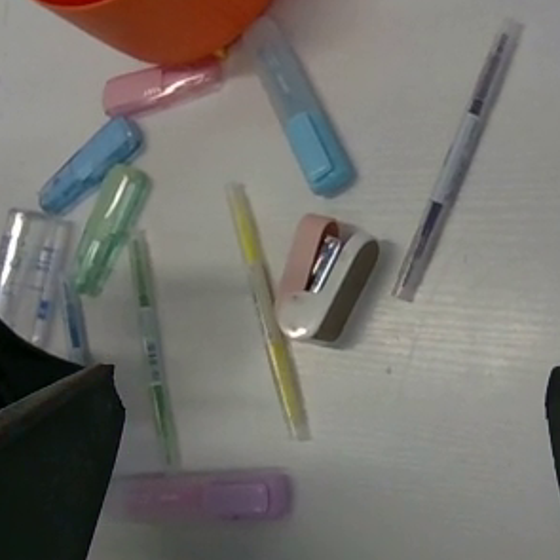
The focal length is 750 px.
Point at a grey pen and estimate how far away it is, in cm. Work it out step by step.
Pixel: (456, 164)
Edge pixels: (402, 299), (515, 21)
Span in the image = sqrt((515 - 402)^2 + (299 - 21)^2) = 300 px
True span: about 15.3 cm
Depth = focal length * true span / span in the image = 750 * 15.3 / 300 = 38.2 cm
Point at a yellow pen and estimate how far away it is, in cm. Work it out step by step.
Pixel: (262, 314)
Edge pixels: (236, 182), (301, 439)
Span in the image = sqrt((301 - 236)^2 + (439 - 182)^2) = 265 px
True span: about 15.2 cm
Depth = focal length * true span / span in the image = 750 * 15.2 / 265 = 43.0 cm
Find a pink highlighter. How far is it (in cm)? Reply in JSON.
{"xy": [166, 86], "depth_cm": 45.6}
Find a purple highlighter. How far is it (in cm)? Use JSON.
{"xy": [211, 496], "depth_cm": 40.3}
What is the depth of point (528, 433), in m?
0.35
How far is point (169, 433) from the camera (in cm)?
43.1
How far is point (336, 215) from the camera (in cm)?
40.7
